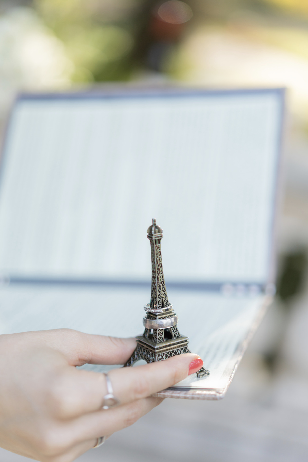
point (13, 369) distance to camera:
32.1 cm
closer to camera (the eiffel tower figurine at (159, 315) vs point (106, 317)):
The eiffel tower figurine at (159, 315)
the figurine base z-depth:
34.9 cm
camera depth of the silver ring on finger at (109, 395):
31.3 cm
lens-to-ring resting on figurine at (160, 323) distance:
35.1 cm
